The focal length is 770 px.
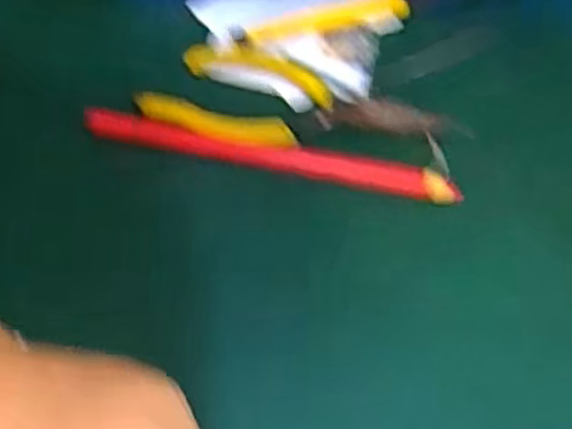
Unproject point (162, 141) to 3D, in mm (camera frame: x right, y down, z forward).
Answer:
(-55, -32, 336)

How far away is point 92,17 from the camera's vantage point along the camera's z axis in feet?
1.27

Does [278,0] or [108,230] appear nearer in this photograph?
[108,230]

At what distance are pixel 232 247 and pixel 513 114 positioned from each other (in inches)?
5.63

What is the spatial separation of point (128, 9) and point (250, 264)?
0.483 ft

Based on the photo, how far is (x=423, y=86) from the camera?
0.36 m

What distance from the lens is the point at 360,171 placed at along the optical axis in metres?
0.34

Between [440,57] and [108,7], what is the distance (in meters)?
0.17

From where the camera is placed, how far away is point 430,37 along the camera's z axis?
37.2 cm

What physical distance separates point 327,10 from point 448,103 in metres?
0.07

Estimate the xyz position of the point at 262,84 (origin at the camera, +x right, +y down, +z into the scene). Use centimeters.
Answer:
(-1.1, -6.1, 35.7)

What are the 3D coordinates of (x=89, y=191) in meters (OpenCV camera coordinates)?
(-0.089, -0.010, 0.340)

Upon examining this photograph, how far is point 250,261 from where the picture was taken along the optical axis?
342 mm

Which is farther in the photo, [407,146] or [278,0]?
[278,0]

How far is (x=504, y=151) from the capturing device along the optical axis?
353 mm

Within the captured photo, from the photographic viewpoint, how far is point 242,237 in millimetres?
341

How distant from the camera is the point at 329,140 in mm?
338

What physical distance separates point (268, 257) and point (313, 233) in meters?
0.02

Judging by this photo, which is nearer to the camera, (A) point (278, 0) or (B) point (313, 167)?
(B) point (313, 167)

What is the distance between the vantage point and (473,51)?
0.37 m

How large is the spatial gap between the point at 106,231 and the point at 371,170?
4.76 inches
